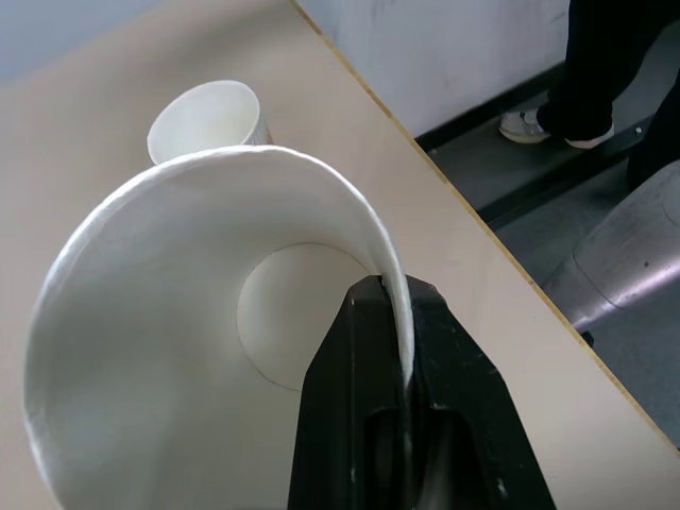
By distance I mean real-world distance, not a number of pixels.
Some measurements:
Operator: Distance, point [624, 266] to point [617, 181]?
Robot: 75.6 cm
Operator: Give the range difference of point [170, 44] relative to point [585, 360].
Robot: 19.7 cm
Operator: How far is point [159, 333] from where the picture was taken?
Robot: 10.8 cm
Operator: How much farther off is point [617, 181] than point [624, 266]?
Robot: 61.1 cm
Operator: I'm checking: point [431, 238] further than 20 cm from the camera?
Robot: yes
Operator: What's the camera depth reading for point [230, 36]?
Robot: 39.7 cm
Operator: Tell me how far it is between point [431, 238] and point [159, 333].
Robot: 18.8 cm
